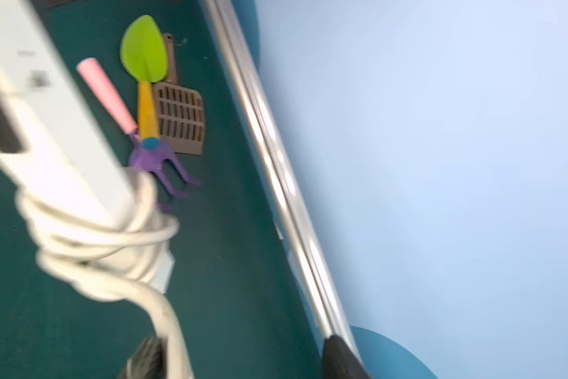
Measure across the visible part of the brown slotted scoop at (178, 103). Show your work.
Real size ≈ 20.1 cm
Opposite edges: (167, 33), (187, 153)
Size in the image = sqrt((187 - 167)^2 + (153 - 33)^2) = 122 px
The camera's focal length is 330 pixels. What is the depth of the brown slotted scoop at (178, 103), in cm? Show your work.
Distance from the camera = focal length * real size / size in the image = 330 * 20.1 / 122 = 54.4 cm
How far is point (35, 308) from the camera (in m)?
0.335
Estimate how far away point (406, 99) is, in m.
0.405
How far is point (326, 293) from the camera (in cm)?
48.9
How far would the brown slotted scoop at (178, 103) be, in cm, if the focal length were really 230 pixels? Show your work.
Distance from the camera = focal length * real size / size in the image = 230 * 20.1 / 122 = 37.9 cm
